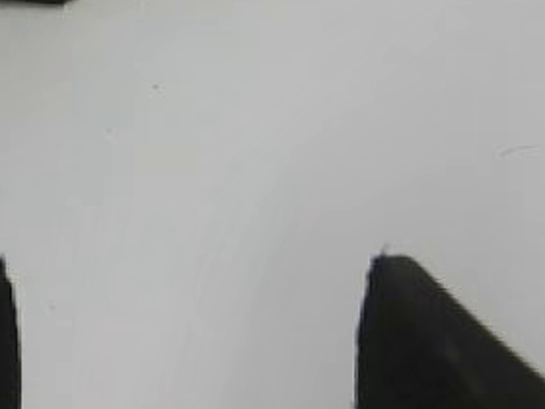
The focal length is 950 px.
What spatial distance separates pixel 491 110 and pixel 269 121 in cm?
8.5

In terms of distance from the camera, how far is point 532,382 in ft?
0.30

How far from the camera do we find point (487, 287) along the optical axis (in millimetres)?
338

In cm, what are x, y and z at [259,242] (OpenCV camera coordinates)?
(-0.5, 1.4, 34.4)

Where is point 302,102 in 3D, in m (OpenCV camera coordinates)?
(0.012, -0.040, 0.374)

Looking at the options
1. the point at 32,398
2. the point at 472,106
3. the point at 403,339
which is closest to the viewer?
the point at 403,339

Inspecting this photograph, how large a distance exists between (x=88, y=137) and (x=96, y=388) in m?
0.10

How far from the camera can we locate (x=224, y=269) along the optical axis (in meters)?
0.34

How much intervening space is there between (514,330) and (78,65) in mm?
193

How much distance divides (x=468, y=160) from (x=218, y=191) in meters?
0.09

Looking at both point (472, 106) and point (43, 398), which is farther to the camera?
point (472, 106)

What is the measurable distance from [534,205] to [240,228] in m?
0.11

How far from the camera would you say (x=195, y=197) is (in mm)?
352

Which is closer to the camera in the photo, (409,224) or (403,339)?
(403,339)

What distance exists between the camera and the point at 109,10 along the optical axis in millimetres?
395

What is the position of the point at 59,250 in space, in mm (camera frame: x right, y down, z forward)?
(-77, 17, 340)

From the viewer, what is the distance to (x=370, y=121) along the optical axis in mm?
370

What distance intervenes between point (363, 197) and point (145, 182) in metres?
0.08

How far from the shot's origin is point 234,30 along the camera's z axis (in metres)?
0.39

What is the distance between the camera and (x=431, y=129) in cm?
36.9

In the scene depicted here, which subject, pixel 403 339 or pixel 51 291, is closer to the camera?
pixel 403 339

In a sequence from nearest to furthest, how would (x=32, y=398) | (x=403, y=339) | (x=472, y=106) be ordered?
1. (x=403, y=339)
2. (x=32, y=398)
3. (x=472, y=106)

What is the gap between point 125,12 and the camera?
395 millimetres
